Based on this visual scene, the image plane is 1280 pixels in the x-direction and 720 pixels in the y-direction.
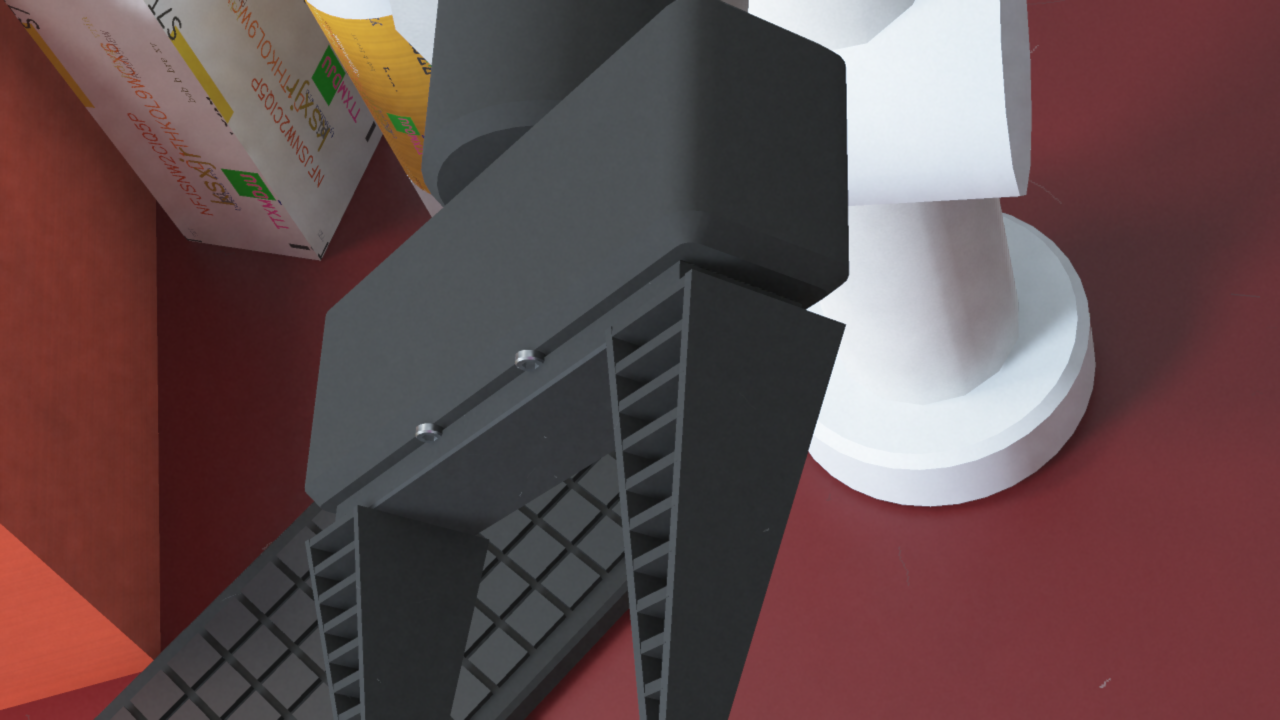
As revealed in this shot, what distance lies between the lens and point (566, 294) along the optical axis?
0.295 meters

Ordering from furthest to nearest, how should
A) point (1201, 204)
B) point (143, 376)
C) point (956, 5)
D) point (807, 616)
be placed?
point (143, 376), point (1201, 204), point (807, 616), point (956, 5)

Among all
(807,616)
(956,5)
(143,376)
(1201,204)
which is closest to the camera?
(956,5)

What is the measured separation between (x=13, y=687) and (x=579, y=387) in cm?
52.8

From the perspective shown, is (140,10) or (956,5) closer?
(956,5)

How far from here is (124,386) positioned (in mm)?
807

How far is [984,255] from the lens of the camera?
2.119 ft

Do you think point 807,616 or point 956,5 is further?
point 807,616

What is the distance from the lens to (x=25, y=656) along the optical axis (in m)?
0.743

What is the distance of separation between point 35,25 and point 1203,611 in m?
0.486

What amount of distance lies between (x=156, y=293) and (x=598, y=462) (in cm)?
24.7

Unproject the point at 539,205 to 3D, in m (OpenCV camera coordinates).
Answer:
(-0.016, -0.024, 0.311)

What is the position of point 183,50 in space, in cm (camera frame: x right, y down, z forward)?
(-17.3, -11.8, 74.7)

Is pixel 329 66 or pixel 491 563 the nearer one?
pixel 491 563

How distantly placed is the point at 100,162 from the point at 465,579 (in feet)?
1.798

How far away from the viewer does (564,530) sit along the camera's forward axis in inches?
28.70

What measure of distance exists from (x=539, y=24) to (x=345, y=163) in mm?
542

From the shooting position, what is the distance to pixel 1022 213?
30.41 inches

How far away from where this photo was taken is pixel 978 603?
0.688 m

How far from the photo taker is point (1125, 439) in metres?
0.708

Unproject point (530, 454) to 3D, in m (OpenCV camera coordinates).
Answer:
(-0.018, 0.016, 0.326)

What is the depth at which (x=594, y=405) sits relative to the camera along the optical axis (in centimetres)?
30.8

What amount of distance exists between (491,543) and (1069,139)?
28.0 centimetres
